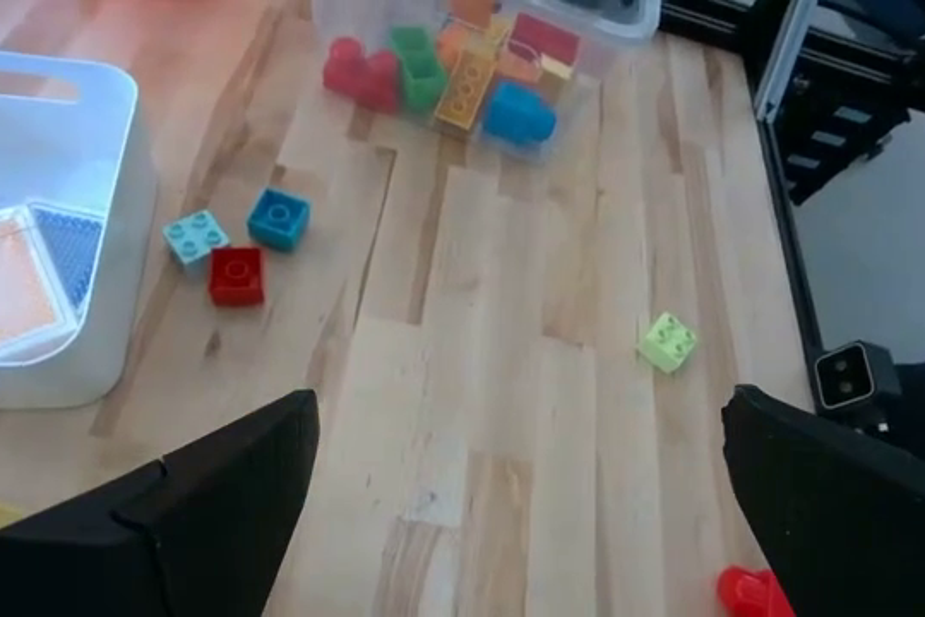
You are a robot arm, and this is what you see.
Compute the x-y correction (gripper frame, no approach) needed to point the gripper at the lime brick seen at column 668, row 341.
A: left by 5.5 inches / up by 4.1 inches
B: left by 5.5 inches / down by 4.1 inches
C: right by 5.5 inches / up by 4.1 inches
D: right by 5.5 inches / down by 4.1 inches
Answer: D: right by 5.5 inches / down by 4.1 inches
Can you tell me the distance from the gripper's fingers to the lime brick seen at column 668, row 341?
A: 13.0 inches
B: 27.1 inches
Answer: A: 13.0 inches
